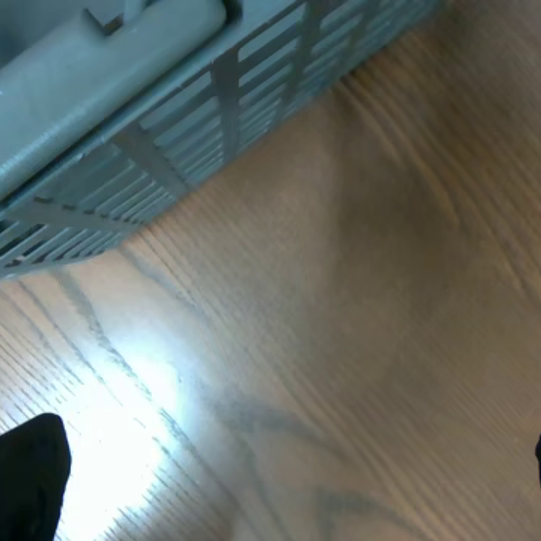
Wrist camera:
Question: How far away along the pointing direction is the grey basket at (71, 137) from the gripper fingertips? In mm, please. Roughly is fine. Digits only.
Answer: 42

Question: The grey basket at (71, 137) sits on which side of the fingers, left or right?
Answer: left

Question: In the camera on the hand, the grey basket at (71, 137) is how much up or down from the gripper center line? In mm, please. Roughly is fine.
Answer: up 51

